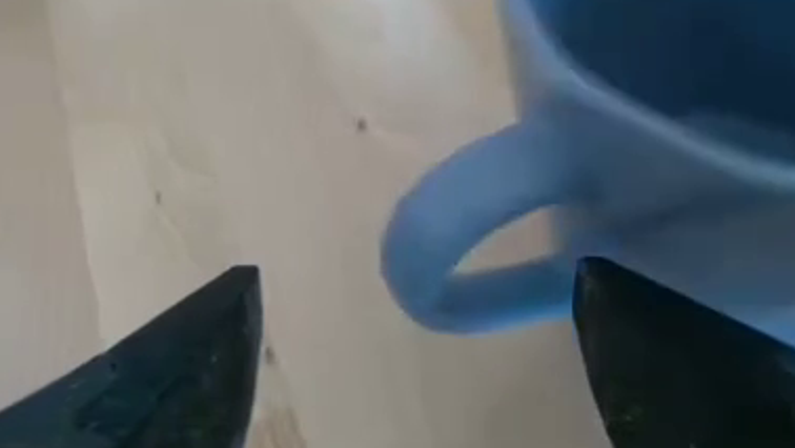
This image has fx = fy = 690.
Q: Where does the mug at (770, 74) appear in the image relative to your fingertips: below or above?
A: above
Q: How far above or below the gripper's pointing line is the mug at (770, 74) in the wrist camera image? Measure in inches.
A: up 0.9
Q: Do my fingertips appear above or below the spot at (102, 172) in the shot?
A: below
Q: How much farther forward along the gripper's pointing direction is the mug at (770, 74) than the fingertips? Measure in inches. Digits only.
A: 2.5
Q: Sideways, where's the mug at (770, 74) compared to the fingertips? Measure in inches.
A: right 3.5
